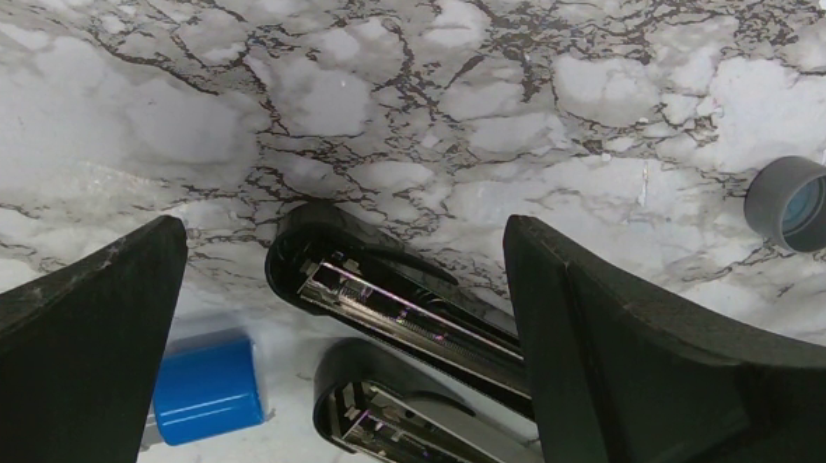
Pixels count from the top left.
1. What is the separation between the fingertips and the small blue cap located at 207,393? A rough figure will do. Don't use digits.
Eight centimetres
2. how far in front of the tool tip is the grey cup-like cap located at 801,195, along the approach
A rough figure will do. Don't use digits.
Five centimetres
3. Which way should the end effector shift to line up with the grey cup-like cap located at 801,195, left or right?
Right
